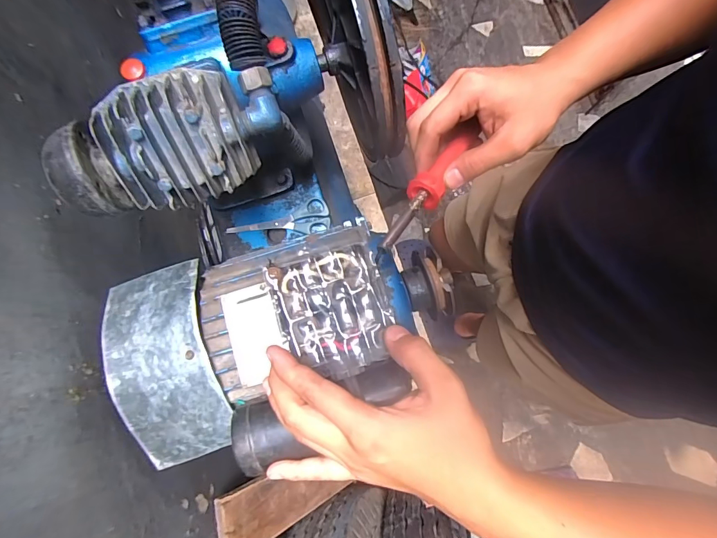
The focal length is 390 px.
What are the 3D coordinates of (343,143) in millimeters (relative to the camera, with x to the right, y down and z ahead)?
(-38, -310, 966)

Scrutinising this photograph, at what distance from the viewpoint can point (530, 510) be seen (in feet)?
0.800

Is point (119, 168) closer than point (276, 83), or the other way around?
point (119, 168)

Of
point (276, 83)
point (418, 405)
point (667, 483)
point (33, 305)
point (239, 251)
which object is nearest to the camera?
point (418, 405)

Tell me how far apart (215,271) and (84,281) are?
0.126 meters

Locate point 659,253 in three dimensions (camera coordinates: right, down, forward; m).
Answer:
(0.208, -0.010, 0.271)

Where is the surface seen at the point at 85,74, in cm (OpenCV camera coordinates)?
(-35.9, -25.5, 51.3)

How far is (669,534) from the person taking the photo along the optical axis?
9.45 inches

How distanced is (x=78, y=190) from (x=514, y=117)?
348mm

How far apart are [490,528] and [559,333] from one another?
0.199 meters

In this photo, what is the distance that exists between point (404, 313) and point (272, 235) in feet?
0.965

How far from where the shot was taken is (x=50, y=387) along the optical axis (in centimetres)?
29.3

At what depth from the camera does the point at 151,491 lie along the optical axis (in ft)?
1.205

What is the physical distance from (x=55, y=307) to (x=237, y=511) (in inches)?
12.30

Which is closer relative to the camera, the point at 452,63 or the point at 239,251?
the point at 239,251

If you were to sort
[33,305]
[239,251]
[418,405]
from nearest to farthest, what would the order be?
1. [418,405]
2. [33,305]
3. [239,251]

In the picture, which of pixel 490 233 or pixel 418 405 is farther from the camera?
pixel 490 233

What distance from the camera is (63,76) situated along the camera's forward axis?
0.461 metres

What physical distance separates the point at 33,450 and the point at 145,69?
1.174 feet

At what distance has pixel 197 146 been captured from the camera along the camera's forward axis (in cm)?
33.0

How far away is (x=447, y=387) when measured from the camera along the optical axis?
0.835 feet

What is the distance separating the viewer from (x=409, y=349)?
26.3 centimetres

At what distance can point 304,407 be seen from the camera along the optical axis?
27.3 cm
